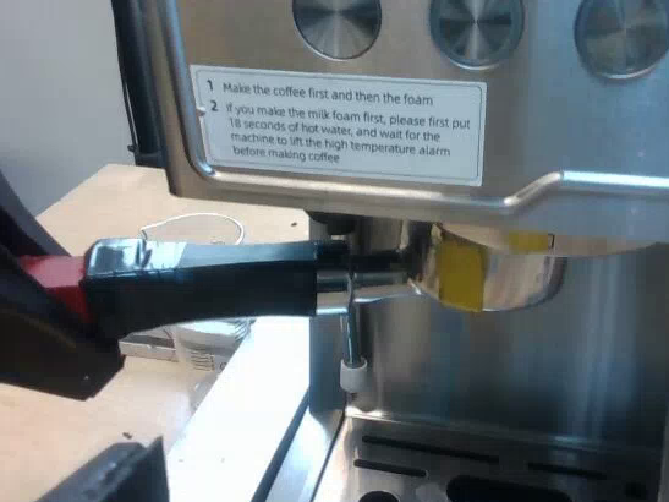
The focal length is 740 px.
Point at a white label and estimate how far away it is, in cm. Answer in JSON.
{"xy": [336, 123], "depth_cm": 17.7}
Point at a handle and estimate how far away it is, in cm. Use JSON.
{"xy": [220, 279], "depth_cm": 24.5}
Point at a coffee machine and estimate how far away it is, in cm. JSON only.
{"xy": [612, 147], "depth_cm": 16.9}
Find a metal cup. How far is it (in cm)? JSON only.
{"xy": [514, 279], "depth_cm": 24.0}
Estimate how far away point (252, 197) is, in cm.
19.4
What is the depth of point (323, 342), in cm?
36.3
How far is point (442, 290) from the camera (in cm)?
24.9
